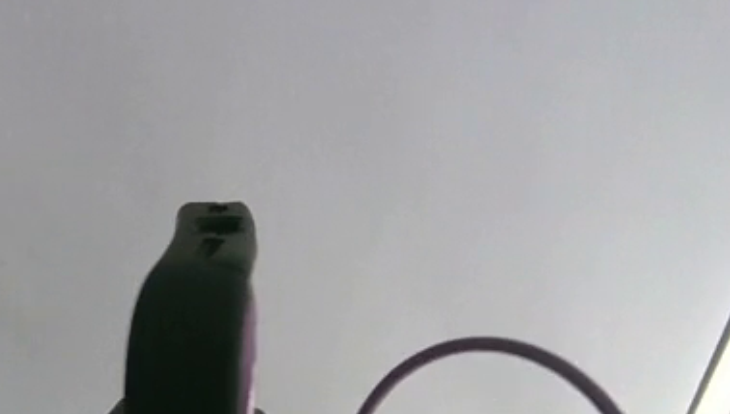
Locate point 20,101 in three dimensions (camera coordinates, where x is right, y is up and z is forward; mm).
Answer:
(-322, 102, 751)

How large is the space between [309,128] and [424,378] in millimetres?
311

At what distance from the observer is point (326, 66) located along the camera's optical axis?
2.668 feet

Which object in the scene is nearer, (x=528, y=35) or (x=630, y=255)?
(x=528, y=35)

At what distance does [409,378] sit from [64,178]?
430 millimetres

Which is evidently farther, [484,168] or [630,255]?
[630,255]

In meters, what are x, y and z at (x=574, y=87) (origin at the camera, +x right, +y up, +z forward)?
(0.197, 0.112, 0.878)

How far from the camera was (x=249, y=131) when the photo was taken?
812mm

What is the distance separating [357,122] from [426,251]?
15.7 cm

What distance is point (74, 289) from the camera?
810mm

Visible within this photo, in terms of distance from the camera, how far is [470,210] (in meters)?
0.888

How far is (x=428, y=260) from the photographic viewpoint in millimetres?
894

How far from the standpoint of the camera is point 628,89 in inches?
35.13

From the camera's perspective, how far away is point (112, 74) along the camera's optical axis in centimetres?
76.6

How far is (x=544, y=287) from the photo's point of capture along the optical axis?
0.934m

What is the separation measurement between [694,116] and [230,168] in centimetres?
46.6

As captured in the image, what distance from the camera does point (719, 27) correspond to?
896 millimetres

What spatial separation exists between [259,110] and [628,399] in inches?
21.37

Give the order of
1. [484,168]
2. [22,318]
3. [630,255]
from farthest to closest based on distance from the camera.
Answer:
[630,255]
[484,168]
[22,318]

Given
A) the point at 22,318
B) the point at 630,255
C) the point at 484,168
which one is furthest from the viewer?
the point at 630,255

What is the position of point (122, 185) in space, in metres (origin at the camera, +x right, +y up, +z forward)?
(-0.237, 0.022, 0.795)

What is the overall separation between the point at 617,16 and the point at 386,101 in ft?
0.751

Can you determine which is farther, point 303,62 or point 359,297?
point 359,297
